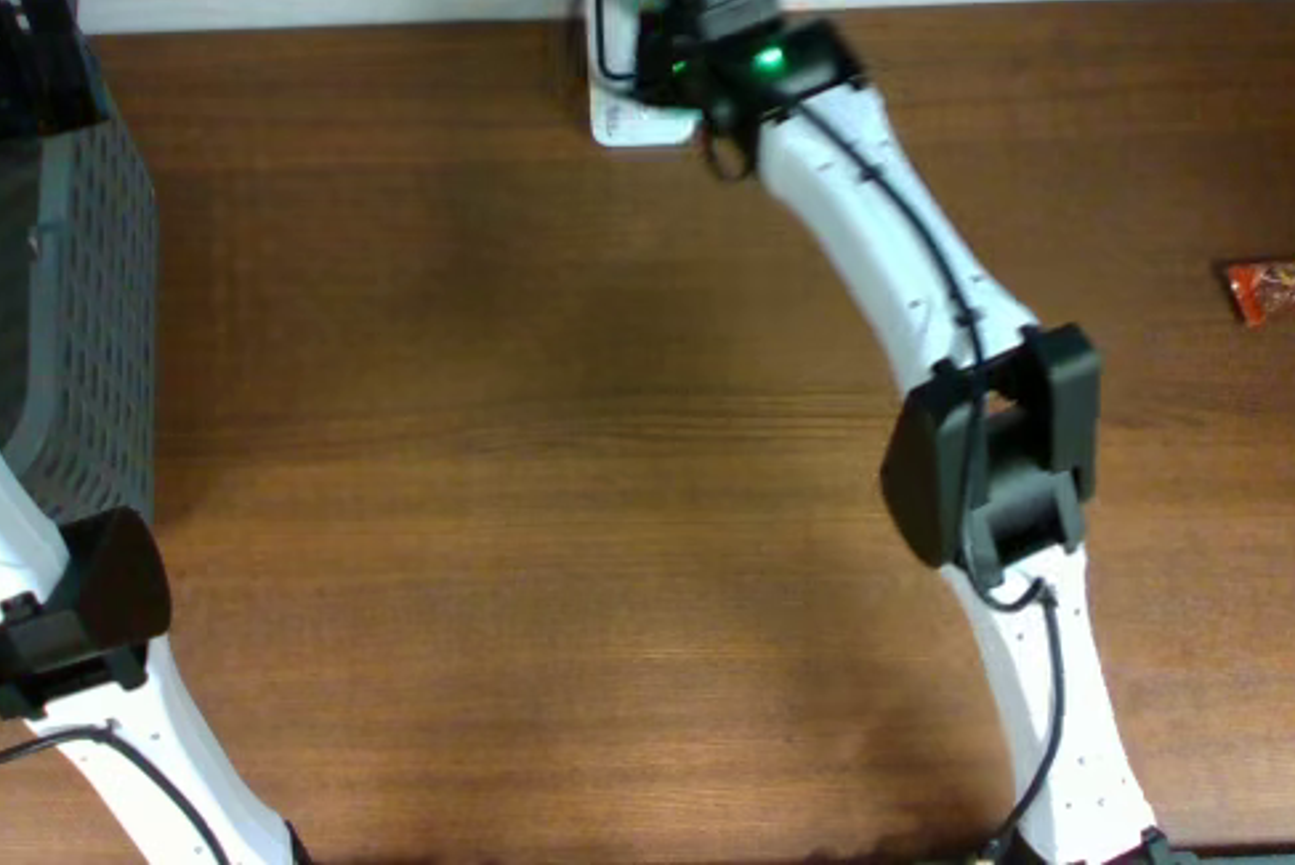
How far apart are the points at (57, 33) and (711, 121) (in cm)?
33.6
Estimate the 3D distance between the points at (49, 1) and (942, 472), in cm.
48.2
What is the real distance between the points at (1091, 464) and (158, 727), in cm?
47.4
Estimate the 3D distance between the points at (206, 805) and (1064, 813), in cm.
45.4
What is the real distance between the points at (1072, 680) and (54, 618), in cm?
49.3
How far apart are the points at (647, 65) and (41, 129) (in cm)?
39.9
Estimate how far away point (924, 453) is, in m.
0.58
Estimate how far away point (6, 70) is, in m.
0.56
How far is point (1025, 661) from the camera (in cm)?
63.5
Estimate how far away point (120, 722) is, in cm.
56.7
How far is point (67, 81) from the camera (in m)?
0.58
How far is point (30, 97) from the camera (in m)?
0.56
